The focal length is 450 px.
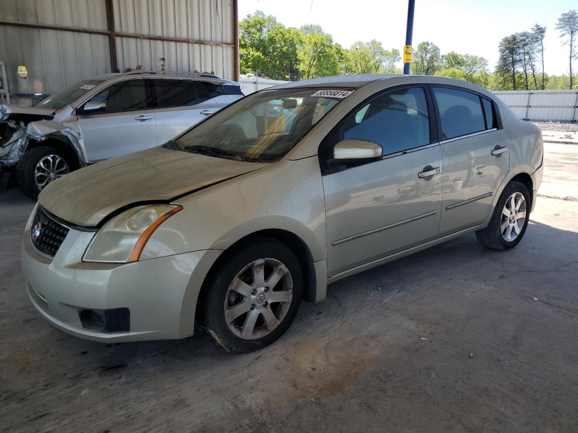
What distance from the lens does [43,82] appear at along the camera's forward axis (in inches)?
410

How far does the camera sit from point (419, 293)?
3576 millimetres

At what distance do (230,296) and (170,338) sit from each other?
391mm

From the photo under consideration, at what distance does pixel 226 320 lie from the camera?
2.54m

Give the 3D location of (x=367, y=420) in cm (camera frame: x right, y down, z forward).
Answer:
(38, 98, 218)

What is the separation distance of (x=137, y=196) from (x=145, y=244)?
34cm

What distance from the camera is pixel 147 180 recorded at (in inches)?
106

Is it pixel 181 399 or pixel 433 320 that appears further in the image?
pixel 433 320

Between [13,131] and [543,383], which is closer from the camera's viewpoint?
[543,383]

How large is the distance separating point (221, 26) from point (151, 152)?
11.0 metres

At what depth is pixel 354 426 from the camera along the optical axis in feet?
7.00

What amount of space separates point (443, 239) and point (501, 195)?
0.91 m

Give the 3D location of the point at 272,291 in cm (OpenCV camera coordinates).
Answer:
(-10, 45, 272)

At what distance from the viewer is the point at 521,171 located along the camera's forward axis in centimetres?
427

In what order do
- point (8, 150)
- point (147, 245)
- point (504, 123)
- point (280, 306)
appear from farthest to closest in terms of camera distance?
1. point (8, 150)
2. point (504, 123)
3. point (280, 306)
4. point (147, 245)

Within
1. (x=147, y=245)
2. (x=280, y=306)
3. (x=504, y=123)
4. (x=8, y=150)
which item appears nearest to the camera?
(x=147, y=245)

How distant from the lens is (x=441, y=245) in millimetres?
4699

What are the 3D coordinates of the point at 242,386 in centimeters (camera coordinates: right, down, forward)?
(-25, 91, 244)

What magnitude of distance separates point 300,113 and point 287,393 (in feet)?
6.01

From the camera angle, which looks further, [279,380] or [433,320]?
[433,320]

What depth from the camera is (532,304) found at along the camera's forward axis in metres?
3.42

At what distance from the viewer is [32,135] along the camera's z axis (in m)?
6.32

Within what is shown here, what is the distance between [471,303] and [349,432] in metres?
1.74
